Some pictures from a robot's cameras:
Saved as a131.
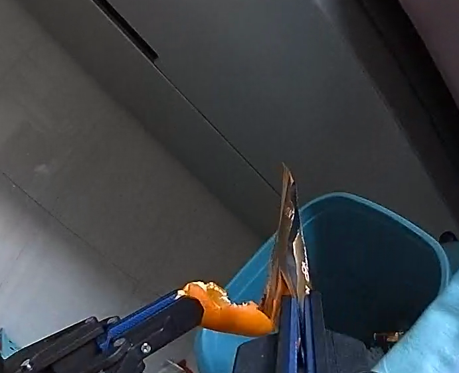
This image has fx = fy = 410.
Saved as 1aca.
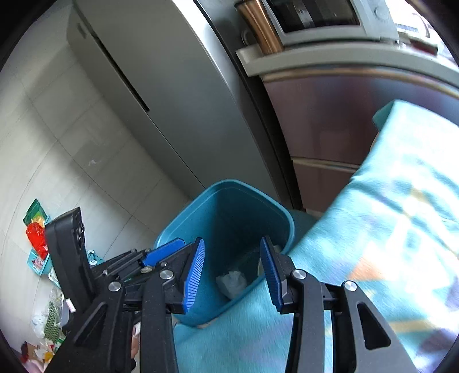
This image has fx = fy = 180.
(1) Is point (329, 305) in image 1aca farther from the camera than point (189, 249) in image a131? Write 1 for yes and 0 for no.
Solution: 0
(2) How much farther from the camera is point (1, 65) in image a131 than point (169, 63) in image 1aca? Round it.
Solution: 71 centimeters
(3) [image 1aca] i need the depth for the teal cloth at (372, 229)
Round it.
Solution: 10 centimeters
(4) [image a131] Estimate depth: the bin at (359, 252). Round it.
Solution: 37 centimeters
